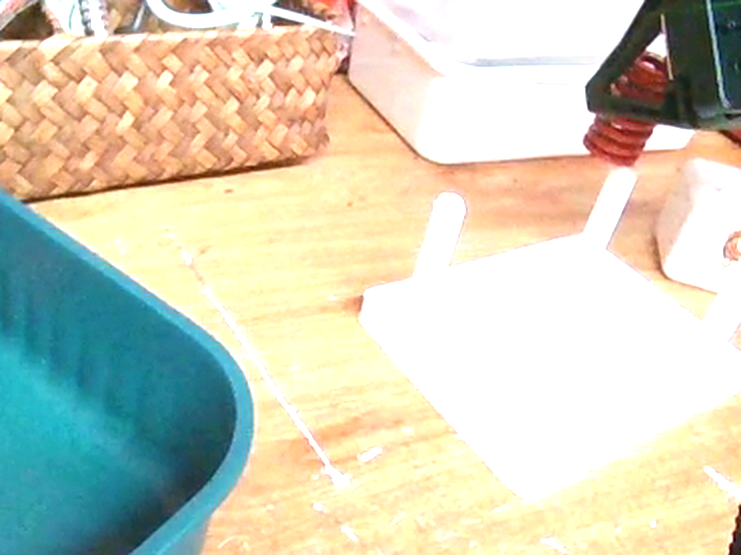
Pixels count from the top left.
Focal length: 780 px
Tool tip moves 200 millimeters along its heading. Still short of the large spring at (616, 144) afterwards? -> yes
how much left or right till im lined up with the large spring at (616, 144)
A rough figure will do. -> 129 millimeters to the right
